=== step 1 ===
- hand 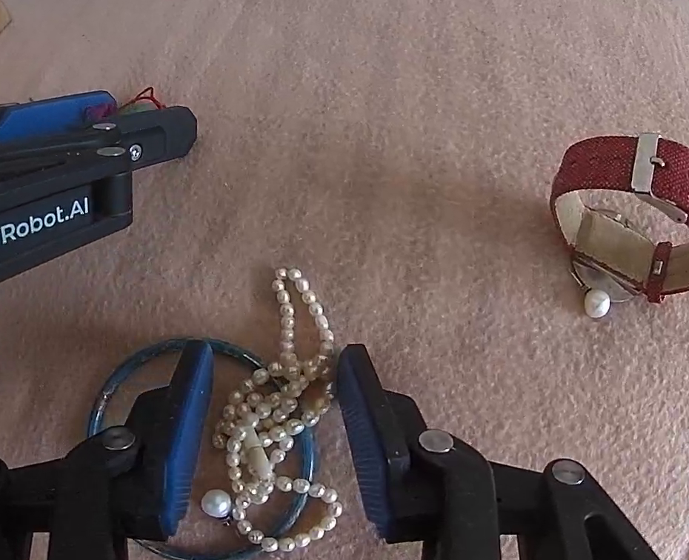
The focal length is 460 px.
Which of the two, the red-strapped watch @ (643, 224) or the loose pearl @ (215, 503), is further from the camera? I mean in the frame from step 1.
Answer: The red-strapped watch.
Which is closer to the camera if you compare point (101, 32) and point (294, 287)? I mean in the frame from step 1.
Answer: Point (294, 287).
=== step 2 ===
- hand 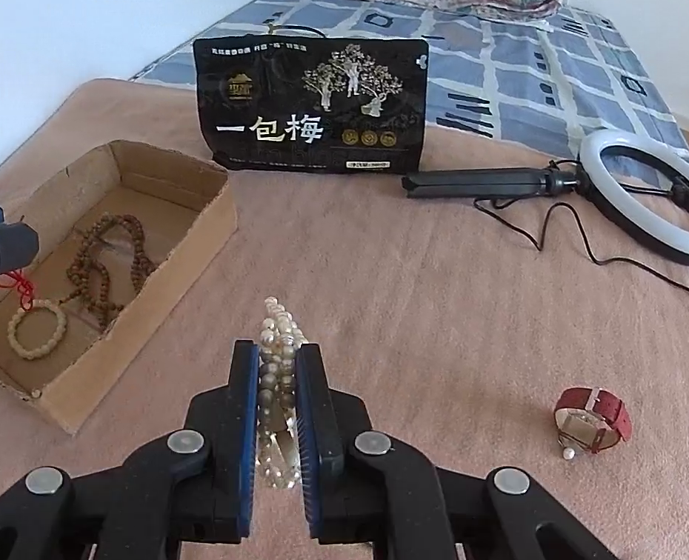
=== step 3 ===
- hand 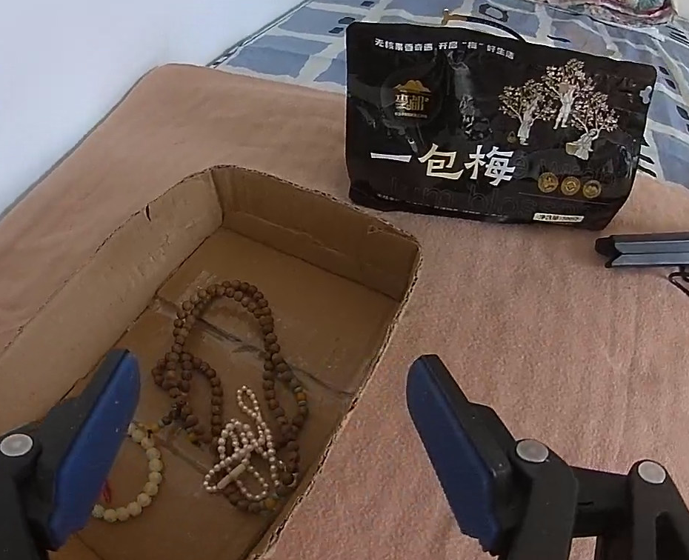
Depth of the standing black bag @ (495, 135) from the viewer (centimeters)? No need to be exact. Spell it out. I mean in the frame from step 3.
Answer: Thirty-one centimetres.
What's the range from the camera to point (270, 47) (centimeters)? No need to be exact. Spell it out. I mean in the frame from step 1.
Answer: Seventeen centimetres.
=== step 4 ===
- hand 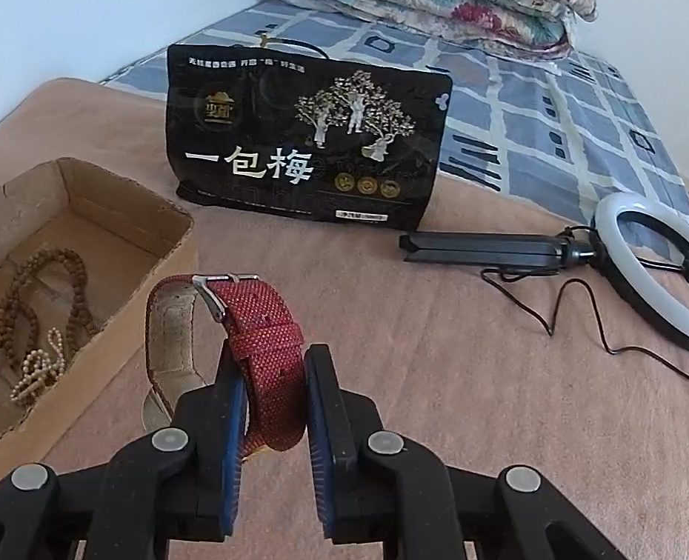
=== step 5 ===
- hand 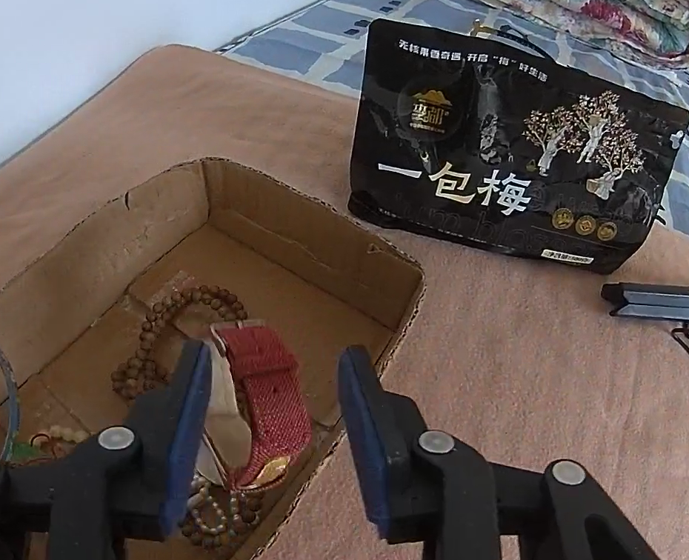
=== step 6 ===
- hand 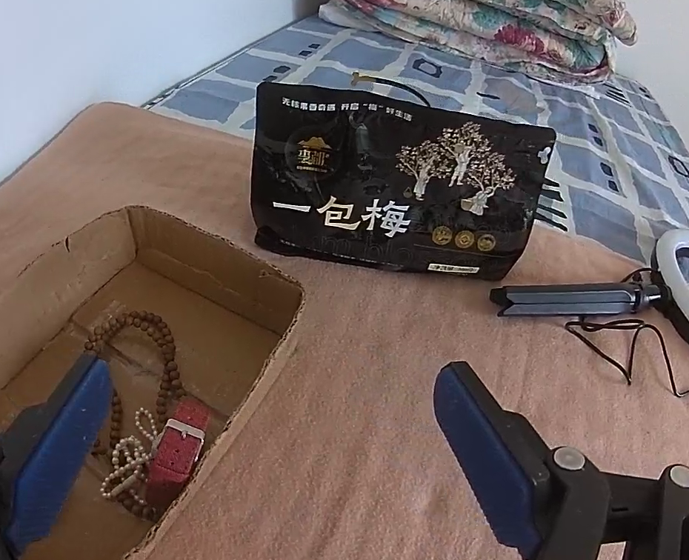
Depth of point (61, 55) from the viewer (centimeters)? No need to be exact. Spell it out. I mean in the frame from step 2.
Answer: Fifty-three centimetres.
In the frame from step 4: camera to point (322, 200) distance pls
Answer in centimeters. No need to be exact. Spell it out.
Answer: Forty centimetres.
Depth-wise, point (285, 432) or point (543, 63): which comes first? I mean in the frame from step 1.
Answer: Point (285, 432).
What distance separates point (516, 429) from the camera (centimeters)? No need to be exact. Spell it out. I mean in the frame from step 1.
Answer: Twelve centimetres.
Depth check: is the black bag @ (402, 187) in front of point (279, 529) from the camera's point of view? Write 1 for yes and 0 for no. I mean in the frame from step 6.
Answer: 0
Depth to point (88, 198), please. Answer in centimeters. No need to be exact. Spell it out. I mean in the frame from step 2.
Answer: Forty-two centimetres.
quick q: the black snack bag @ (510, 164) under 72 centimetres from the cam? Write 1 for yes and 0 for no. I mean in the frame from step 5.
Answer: 1
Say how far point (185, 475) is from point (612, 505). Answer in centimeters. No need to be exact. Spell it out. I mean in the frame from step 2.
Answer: Thirty-three centimetres.
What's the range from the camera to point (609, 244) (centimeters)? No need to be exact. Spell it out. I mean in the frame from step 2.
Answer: Forty-four centimetres.
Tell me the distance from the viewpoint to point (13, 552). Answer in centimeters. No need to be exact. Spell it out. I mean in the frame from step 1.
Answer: Five centimetres.
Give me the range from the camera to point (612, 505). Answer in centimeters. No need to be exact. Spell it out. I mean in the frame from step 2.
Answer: Twenty-seven centimetres.
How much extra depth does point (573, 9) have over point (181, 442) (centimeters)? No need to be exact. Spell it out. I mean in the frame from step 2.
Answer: One hundred seven centimetres.
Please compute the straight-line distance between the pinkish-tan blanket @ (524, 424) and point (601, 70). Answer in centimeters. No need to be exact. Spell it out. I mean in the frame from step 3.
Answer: Twenty-four centimetres.
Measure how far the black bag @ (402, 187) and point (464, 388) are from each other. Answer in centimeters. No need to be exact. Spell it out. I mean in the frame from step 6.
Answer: Twenty-seven centimetres.
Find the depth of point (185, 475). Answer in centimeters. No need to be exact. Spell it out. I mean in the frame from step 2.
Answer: Seven centimetres.
